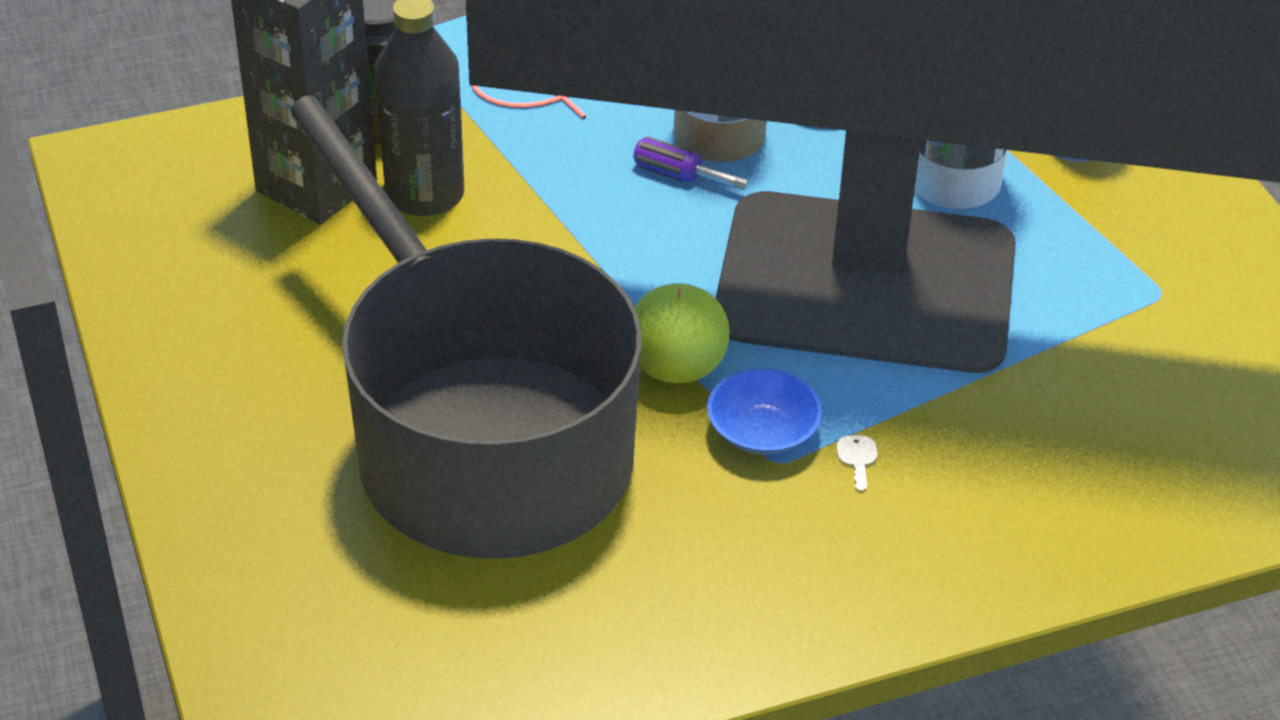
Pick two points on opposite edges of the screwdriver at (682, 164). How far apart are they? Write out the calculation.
Real size ≈ 9.6 cm
Endpoints: (634, 148), (747, 186)
Apparent size = √((747 - 634)² + (186 - 148)²) = 119 px
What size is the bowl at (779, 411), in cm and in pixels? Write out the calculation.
Real size ≈ 8.0 cm
Endpoints: (708, 411), (821, 411)
Apparent size = 821 - 708 = 113 px
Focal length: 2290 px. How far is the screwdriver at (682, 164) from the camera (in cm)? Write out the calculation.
Depth = focal length · real size / apparent size = 2290 · 9.6 / 119 = 184.7 cm
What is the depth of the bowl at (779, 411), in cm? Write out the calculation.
Depth = focal length · real size / apparent size = 2290 · 8.0 / 113 = 162.1 cm
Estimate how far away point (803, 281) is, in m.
1.737
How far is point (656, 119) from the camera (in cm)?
189.1
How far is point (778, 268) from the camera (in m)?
1.747
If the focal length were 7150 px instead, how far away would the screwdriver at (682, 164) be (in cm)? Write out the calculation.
Depth = focal length · real size / apparent size = 7150 · 9.6 / 119 = 576.8 cm
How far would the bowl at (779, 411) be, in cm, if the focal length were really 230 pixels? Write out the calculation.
Depth = focal length · real size / apparent size = 230 · 8.0 / 113 = 16.3 cm
